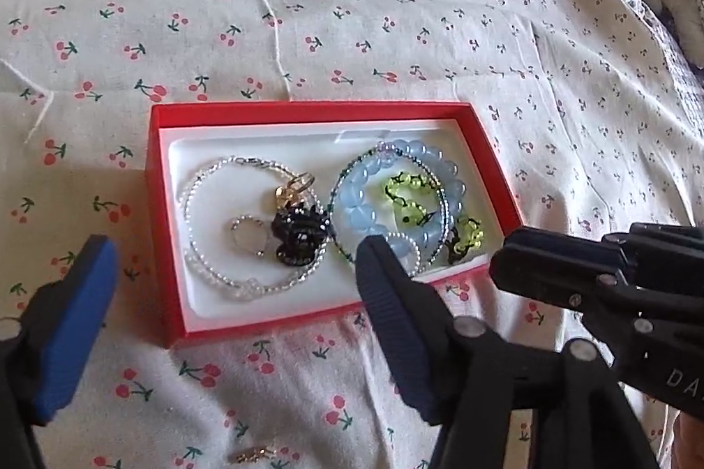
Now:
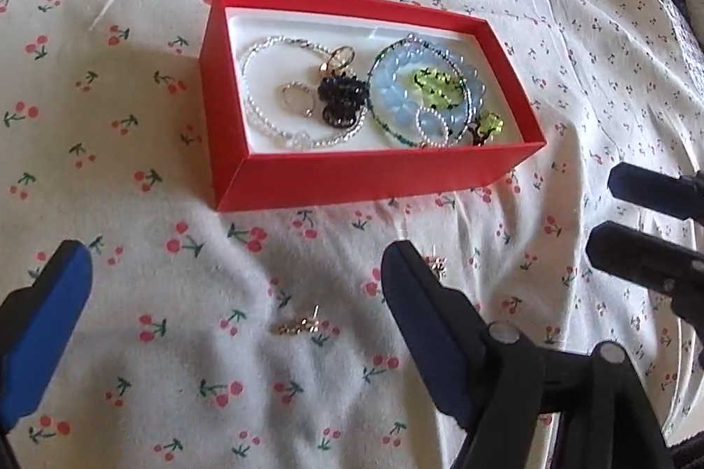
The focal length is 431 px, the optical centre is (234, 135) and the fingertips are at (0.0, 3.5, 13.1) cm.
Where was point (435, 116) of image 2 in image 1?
[406, 240]
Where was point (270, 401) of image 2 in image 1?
out of view
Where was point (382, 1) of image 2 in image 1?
[349, 100]
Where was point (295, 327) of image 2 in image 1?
[254, 455]
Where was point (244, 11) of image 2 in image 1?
[188, 132]
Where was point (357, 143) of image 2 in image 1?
[316, 281]
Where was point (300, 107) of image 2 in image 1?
[251, 247]
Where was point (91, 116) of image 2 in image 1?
[29, 252]
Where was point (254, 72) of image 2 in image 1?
[199, 208]
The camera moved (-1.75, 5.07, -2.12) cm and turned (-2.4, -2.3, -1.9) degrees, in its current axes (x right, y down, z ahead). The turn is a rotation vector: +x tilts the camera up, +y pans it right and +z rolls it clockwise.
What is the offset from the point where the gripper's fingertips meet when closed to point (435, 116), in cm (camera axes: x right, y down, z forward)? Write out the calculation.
In image 1: (406, 240)
Lens distortion: too large to triangulate
Depth ≈ 19.5 cm
Right of the camera ≈ 9.9 cm
Down from the camera ≈ -0.9 cm
Offset = (right, down, depth) − fingertips = (9.9, -0.9, 19.5) − (0.0, 3.5, 13.1) = (9.9, -4.4, 6.4) cm
Would closing now pinch that exact spot? no
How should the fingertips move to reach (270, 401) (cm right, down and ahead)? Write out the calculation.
In image 1: out of view, so can't triangulate
Depth ≈ 15.9 cm
Right of the camera ≈ 1.6 cm
Down from the camera ≈ 11.4 cm
Offset = (right, down, depth) − fingertips = (1.6, 11.4, 15.9) − (0.0, 3.5, 13.1) = (1.6, 7.9, 2.8) cm
Would closing now pinch that exact spot? no
